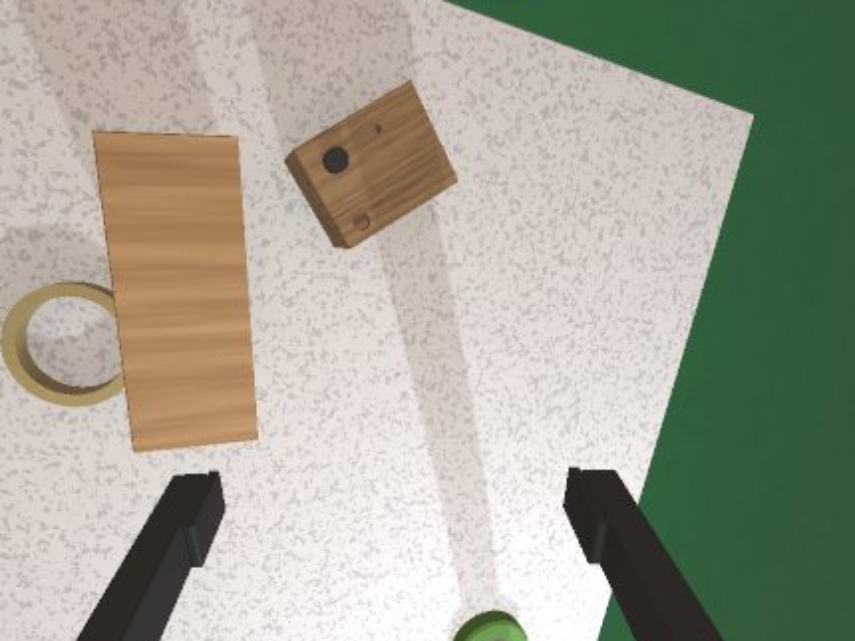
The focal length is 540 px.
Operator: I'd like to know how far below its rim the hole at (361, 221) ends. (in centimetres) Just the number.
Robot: 0.7
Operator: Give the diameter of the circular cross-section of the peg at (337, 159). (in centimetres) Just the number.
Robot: 1.7
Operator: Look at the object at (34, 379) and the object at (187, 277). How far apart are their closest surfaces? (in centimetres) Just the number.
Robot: 1.7
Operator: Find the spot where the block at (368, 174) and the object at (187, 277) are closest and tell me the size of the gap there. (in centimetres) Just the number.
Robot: 4.3
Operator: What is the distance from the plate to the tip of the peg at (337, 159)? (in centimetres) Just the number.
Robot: 1.1
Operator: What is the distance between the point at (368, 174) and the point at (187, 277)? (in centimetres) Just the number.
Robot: 18.9
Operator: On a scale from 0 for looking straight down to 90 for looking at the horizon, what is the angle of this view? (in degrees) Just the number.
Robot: 22
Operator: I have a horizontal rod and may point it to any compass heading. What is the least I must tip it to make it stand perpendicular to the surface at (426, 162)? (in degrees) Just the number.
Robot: 90
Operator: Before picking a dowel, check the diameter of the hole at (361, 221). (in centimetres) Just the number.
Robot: 1.3
